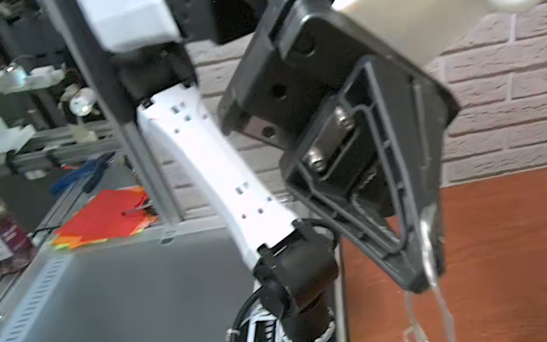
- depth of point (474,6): 6.3 inches
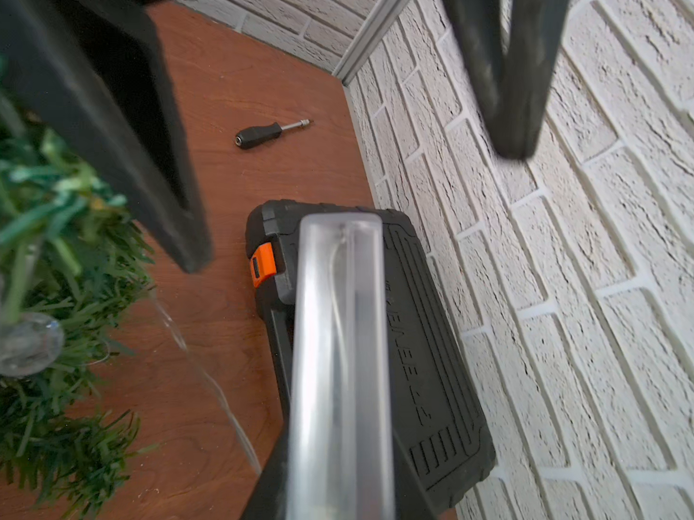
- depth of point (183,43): 19.8 inches
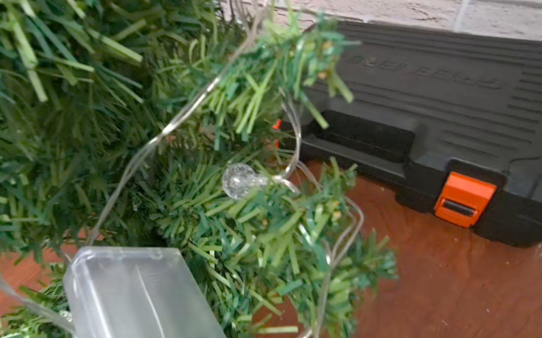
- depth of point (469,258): 14.6 inches
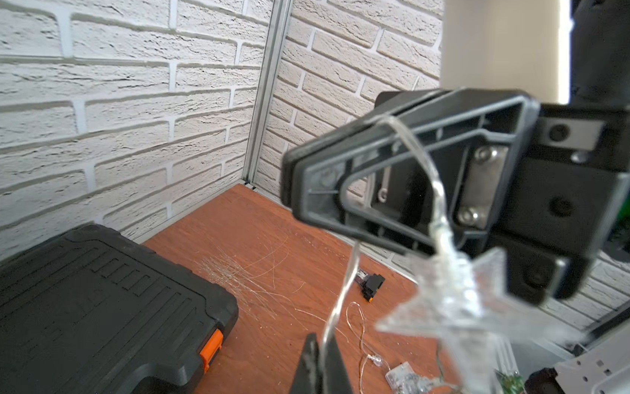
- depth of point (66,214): 15.2 inches
